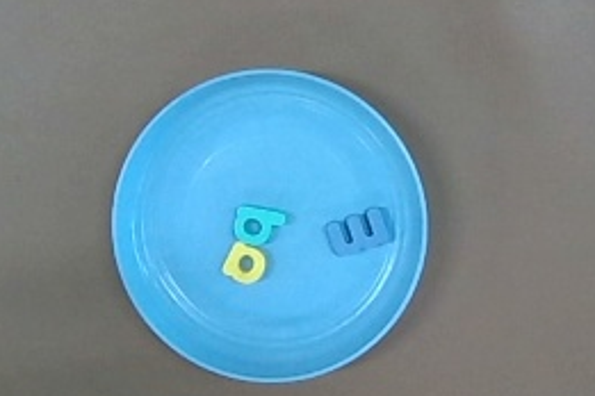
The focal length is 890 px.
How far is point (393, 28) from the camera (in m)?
0.56
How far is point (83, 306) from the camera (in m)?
0.58
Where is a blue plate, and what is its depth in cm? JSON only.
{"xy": [256, 294], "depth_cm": 57.3}
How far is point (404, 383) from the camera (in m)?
0.58
